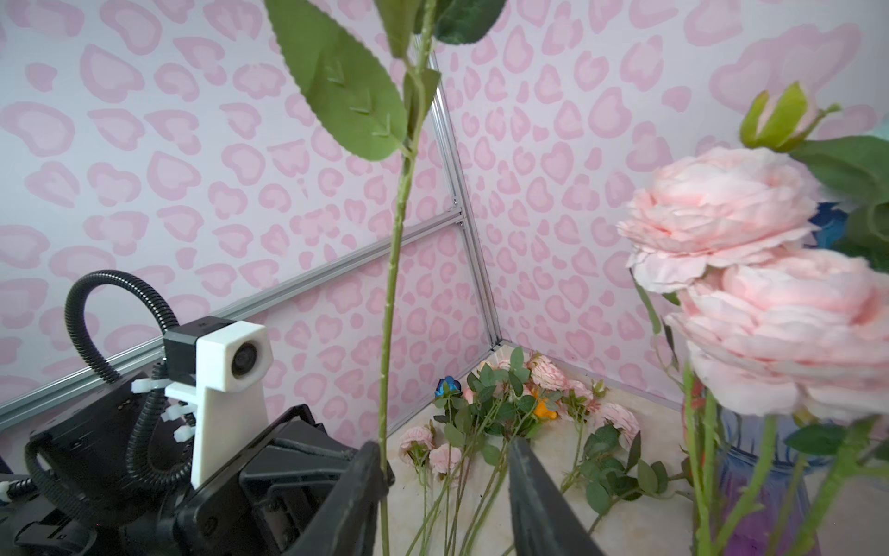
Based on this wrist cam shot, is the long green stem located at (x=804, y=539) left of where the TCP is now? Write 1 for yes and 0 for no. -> 0
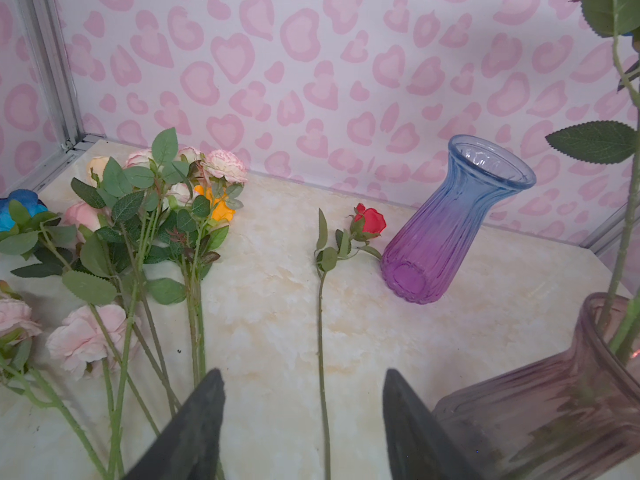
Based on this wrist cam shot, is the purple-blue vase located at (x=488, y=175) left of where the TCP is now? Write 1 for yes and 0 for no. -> 0
